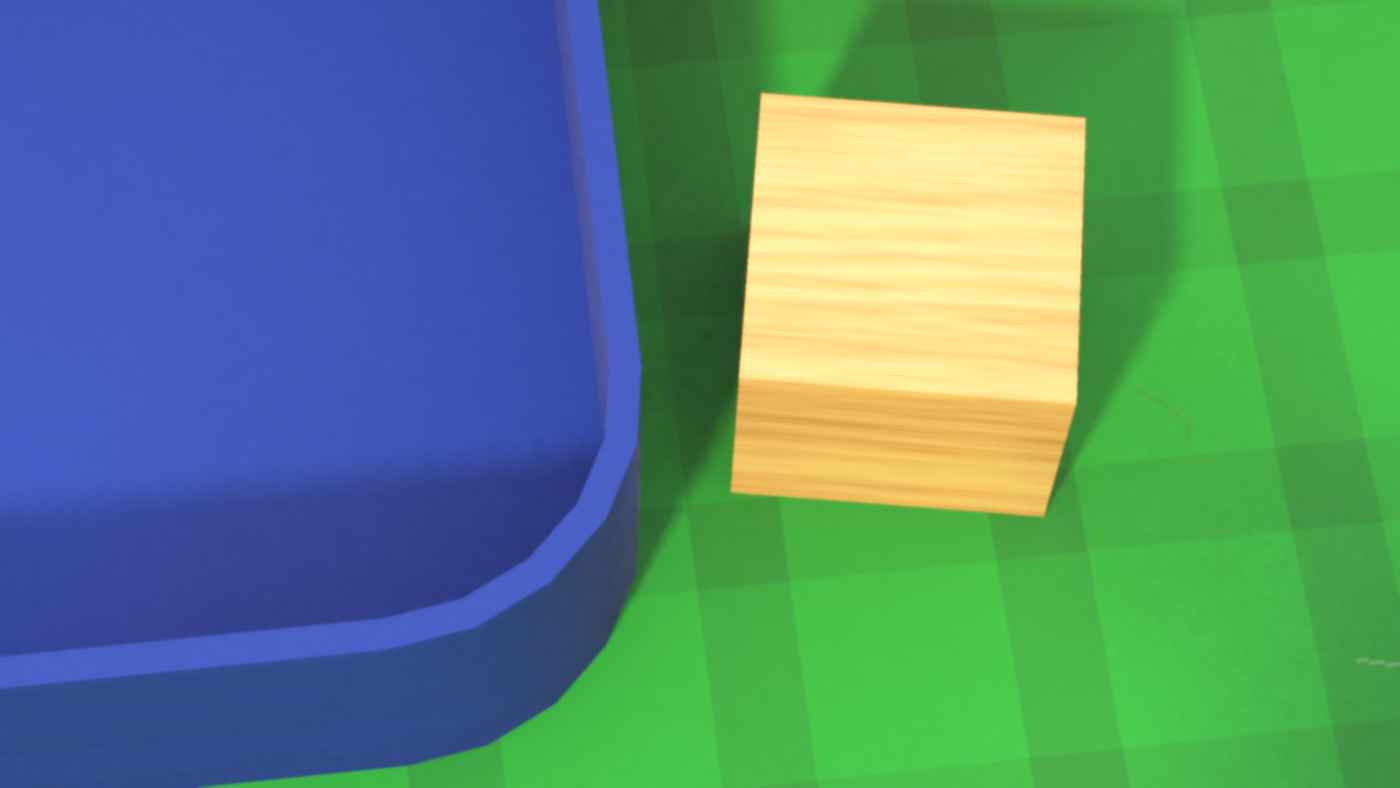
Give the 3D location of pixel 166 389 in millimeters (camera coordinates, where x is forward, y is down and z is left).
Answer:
(516, -1, 80)

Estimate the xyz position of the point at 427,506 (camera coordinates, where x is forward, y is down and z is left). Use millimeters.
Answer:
(509, 17, 40)

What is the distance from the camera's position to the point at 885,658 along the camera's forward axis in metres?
0.50

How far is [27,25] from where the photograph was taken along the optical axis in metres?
0.54

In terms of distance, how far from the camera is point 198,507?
508mm

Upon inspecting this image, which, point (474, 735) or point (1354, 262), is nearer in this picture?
point (474, 735)

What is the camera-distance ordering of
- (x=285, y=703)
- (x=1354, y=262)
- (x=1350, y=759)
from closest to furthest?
(x=285, y=703) → (x=1350, y=759) → (x=1354, y=262)

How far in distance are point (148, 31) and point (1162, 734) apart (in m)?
0.19

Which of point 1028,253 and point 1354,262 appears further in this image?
point 1354,262

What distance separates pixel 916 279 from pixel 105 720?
12.8cm

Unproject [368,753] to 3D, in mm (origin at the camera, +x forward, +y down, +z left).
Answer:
(488, 51, 47)

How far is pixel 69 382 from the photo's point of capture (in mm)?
516

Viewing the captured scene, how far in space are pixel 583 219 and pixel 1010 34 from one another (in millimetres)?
84

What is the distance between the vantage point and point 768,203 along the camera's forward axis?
489mm

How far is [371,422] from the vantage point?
1.687 ft

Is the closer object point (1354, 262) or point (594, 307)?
point (594, 307)

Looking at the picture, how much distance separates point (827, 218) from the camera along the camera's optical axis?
0.49 metres

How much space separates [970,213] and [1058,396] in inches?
1.21

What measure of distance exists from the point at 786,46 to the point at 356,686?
0.14 metres

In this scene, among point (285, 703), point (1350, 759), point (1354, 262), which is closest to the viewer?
point (285, 703)

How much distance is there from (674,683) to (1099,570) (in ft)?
0.22

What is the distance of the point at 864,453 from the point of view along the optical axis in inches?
19.59

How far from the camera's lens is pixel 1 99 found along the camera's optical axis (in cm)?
53.6
